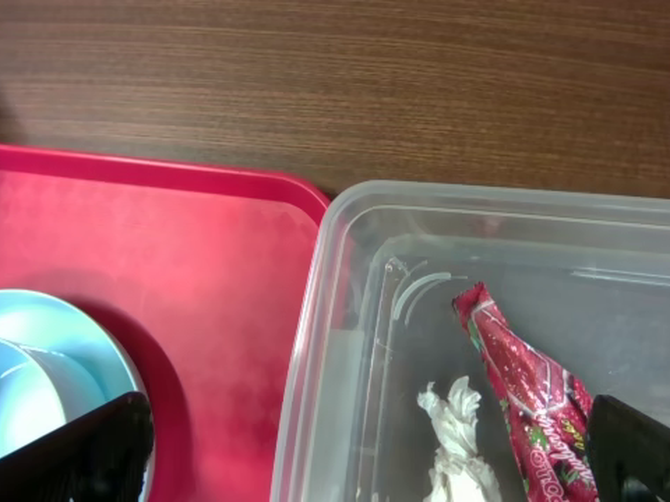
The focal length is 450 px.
Q: gripper axis vs the red tray @ x=166, y=243: inside 0.05 m?
A: nope
Q: How big is the gap between the gripper tips and the red wrapper @ x=545, y=398? No need to be exact.
A: approx. 0.15 m
